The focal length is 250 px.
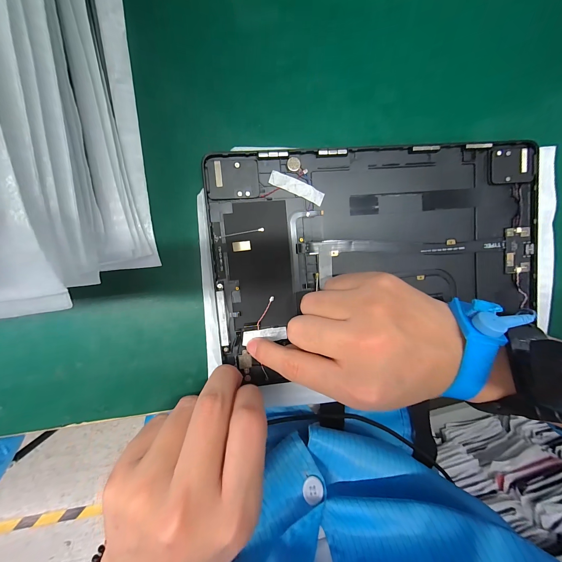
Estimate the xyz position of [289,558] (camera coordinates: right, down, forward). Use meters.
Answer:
(0.006, 0.198, 0.178)

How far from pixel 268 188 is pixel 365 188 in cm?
7.3

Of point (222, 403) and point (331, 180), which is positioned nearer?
point (222, 403)

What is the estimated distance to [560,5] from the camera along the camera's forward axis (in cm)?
22.3

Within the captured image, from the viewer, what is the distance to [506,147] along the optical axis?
192 millimetres

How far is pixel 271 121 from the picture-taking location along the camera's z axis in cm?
18.2

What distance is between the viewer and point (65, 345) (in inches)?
6.97

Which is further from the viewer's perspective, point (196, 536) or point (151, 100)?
point (151, 100)

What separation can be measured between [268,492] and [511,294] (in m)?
0.270

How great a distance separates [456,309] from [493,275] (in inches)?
2.86

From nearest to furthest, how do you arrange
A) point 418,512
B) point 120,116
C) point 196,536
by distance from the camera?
1. point 196,536
2. point 120,116
3. point 418,512

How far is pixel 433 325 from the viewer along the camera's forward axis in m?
0.154

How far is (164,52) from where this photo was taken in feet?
0.568

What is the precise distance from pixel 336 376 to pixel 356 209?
12.0cm

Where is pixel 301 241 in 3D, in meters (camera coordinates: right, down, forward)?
(0.015, -0.029, 0.184)

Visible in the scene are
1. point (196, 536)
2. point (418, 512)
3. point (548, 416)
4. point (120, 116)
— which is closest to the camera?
point (196, 536)

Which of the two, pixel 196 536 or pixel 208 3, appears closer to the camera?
pixel 196 536

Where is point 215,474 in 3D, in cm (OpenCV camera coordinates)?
(-3.2, 9.4, 12.1)

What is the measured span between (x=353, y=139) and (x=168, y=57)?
143mm

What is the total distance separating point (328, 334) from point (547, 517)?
84.6 centimetres

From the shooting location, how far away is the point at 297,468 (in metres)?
0.231

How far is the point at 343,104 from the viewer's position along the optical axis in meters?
0.186

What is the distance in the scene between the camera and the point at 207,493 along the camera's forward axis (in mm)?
115
